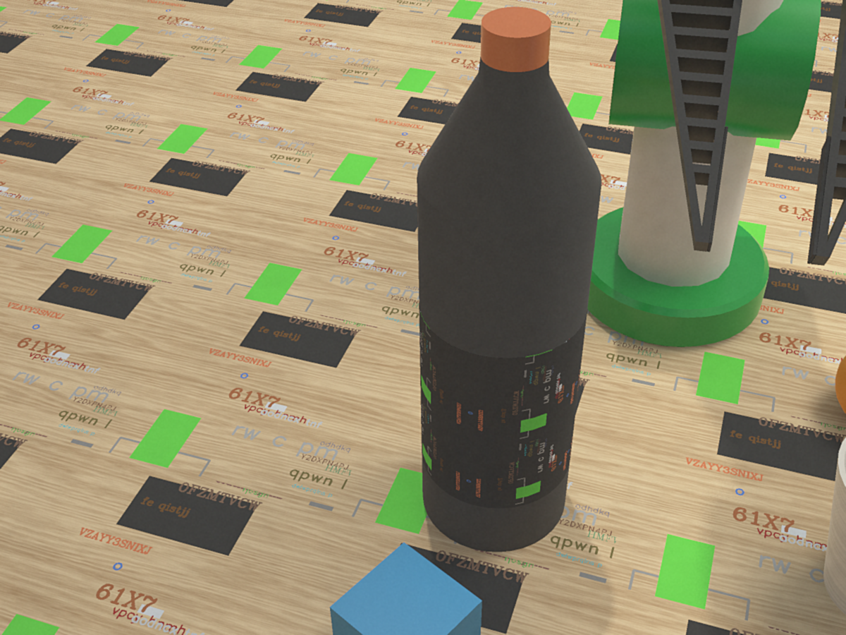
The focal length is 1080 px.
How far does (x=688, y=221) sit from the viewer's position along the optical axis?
0.725 m

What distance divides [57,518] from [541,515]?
29.3cm

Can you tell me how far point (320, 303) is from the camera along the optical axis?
0.807m

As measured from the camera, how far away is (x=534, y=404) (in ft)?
1.824

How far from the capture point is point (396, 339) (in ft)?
2.543

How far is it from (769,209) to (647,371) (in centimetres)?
23.3

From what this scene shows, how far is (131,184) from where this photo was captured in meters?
0.932

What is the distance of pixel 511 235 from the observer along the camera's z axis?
19.00 inches

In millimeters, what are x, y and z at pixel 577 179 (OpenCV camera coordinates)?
(70, -62, 488)

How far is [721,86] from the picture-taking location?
363mm

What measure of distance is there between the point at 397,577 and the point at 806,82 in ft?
1.217

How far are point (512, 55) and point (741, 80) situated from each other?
240 millimetres

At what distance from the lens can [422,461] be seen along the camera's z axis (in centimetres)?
63.8

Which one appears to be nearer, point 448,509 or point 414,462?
point 448,509

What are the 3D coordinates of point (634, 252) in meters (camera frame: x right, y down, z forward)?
(0.150, -0.046, 0.765)

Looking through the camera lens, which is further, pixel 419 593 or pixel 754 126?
pixel 754 126

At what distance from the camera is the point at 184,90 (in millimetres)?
1057

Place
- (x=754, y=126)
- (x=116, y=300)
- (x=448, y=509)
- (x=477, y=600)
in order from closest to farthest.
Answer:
(x=477, y=600) < (x=448, y=509) < (x=754, y=126) < (x=116, y=300)

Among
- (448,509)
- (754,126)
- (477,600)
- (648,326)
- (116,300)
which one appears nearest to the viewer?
(477,600)

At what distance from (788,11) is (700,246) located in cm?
33.4

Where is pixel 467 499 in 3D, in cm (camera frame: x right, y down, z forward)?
(2.5, 10.3, 60.7)

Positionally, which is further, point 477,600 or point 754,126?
point 754,126

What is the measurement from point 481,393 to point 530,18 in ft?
0.618
